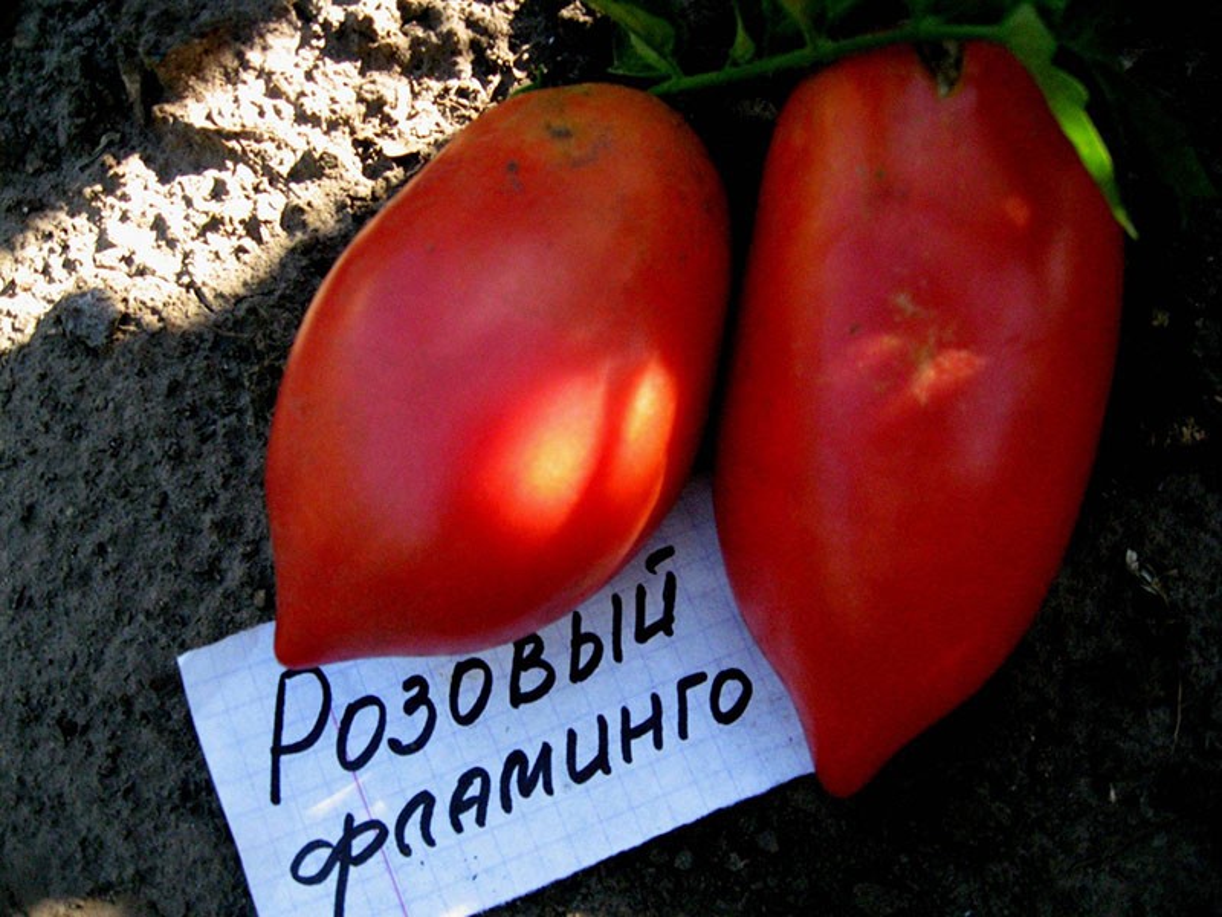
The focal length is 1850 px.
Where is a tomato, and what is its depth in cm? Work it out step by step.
Position in the image: (909, 393)
Edge pixels: (854, 790), (970, 45)
Span in the image = √((970 − 854)² + (790 − 45)²) = 754 px
True span ≈ 11.2 cm
Distance from the camera = focal length × true span / span in the image = 1850 × 11.2 / 754 = 27.5 cm
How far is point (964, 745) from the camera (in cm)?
31.9
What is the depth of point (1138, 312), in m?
0.322
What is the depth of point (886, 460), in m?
0.272
